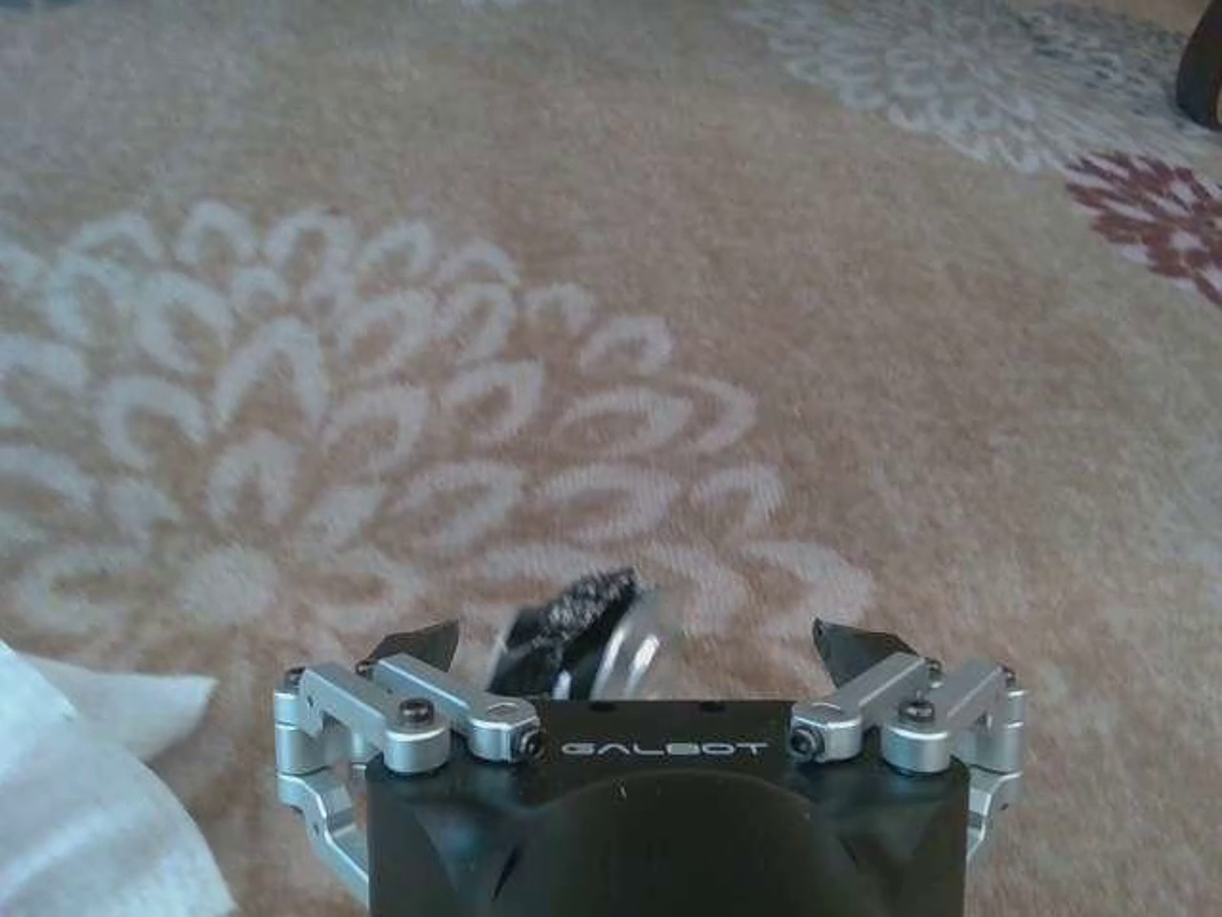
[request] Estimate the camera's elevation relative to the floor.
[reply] It's 23.9 centimetres up.
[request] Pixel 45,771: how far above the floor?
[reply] Its height is 4.1 centimetres.
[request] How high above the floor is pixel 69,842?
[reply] It's 2.8 centimetres up.
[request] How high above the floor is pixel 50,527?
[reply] Its height is 0.0 centimetres.
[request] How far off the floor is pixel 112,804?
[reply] Its height is 3.0 centimetres.
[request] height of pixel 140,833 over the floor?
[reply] It's 2.2 centimetres up.
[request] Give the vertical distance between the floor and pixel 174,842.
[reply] Its height is 1.8 centimetres.
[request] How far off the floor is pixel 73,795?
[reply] Its height is 3.5 centimetres.
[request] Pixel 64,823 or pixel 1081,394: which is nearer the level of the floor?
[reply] Pixel 1081,394 is lower.
